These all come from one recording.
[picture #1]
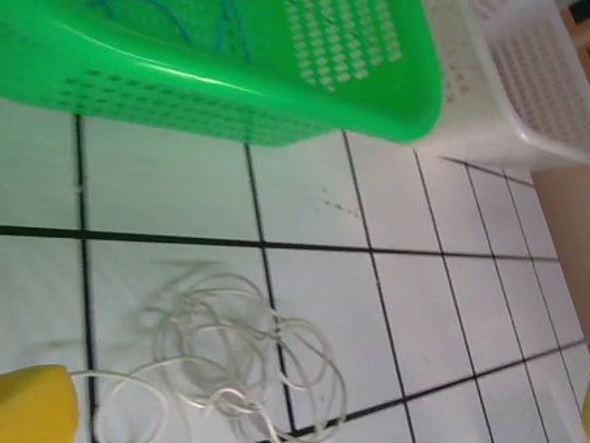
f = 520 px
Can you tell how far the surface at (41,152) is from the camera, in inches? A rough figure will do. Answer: 9 in
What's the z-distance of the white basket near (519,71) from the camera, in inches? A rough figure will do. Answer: 26 in
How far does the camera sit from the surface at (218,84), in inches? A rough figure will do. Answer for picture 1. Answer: 7 in
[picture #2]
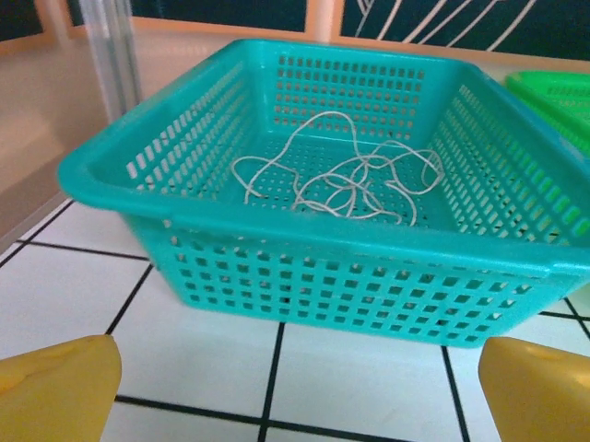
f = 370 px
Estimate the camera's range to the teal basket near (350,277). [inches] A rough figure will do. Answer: 7 in
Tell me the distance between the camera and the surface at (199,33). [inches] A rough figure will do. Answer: 18 in
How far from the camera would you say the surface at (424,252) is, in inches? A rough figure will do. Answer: 5 in
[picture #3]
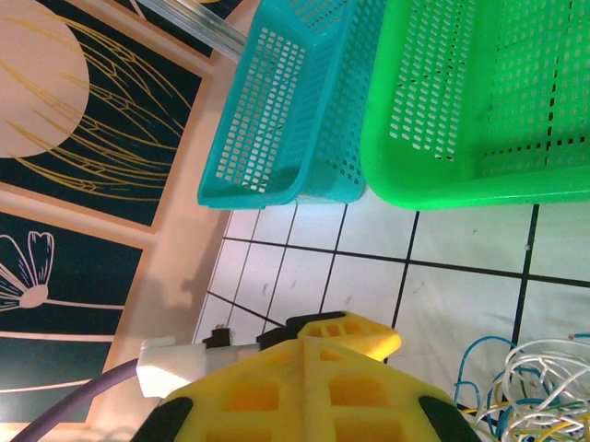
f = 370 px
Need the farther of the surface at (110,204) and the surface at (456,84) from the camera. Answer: the surface at (110,204)
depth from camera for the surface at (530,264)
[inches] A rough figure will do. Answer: 10 in
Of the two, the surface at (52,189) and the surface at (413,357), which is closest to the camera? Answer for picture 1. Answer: the surface at (52,189)
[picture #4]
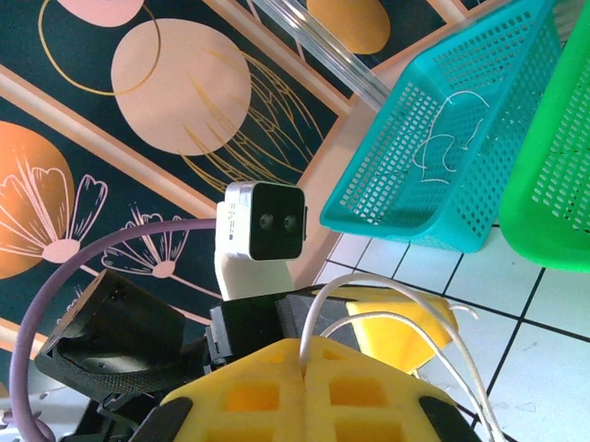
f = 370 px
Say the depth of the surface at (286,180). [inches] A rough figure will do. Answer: 30 in
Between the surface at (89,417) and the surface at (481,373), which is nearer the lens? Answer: the surface at (89,417)
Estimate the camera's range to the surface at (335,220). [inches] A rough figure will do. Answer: 22 in
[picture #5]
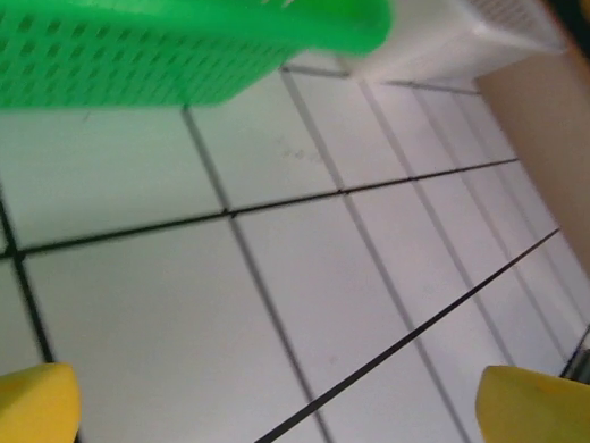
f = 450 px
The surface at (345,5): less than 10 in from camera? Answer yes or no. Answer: yes
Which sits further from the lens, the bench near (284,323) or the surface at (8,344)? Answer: the bench near (284,323)
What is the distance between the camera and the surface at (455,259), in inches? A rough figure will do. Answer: 14 in
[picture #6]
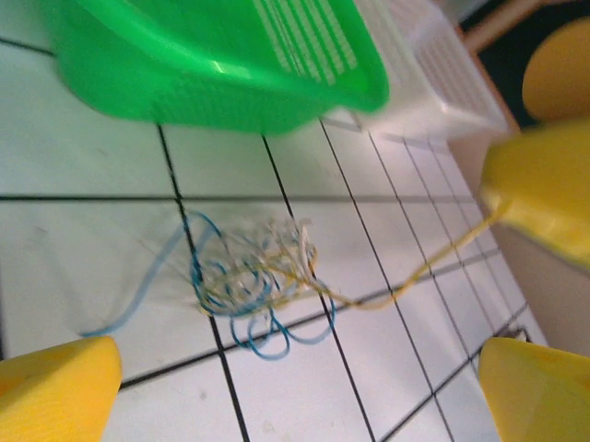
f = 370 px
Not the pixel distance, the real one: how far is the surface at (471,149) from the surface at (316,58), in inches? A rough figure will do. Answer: 20 in
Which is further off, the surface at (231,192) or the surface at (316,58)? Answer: the surface at (316,58)
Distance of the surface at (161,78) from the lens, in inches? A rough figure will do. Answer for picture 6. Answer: 8 in
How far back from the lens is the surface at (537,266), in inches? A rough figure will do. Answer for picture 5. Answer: 19 in
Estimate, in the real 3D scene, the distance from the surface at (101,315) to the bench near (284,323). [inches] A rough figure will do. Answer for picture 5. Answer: 3 in
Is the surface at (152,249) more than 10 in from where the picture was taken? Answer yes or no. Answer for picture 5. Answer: no
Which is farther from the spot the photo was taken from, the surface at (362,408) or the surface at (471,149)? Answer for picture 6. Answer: the surface at (471,149)
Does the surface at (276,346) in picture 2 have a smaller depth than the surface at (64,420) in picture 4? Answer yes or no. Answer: yes
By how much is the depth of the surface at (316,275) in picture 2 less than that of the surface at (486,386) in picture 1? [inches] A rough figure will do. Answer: 9 in
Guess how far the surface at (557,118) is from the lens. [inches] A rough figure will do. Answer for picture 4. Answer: 13 in
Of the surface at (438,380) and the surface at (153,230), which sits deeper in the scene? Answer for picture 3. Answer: the surface at (153,230)
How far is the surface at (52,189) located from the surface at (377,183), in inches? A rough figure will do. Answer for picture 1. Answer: 10 in
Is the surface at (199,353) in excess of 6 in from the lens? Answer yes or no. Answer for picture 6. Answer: yes
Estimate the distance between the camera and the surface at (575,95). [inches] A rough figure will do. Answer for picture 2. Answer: 16 in
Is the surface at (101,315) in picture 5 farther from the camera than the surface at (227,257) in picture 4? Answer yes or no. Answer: no
